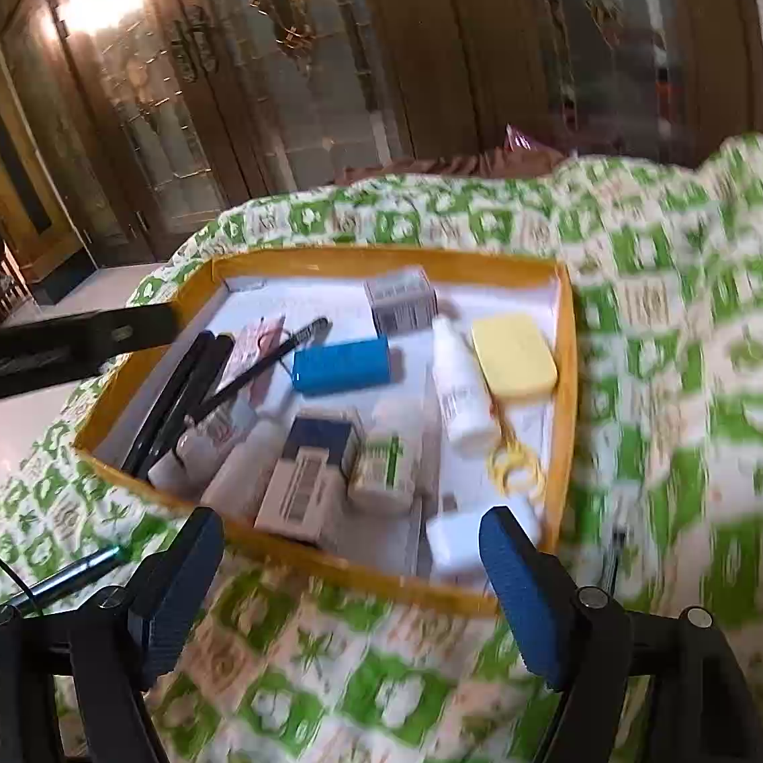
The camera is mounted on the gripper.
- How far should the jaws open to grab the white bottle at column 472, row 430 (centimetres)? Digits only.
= 2.8
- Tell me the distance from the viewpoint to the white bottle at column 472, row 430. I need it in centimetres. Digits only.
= 20.5
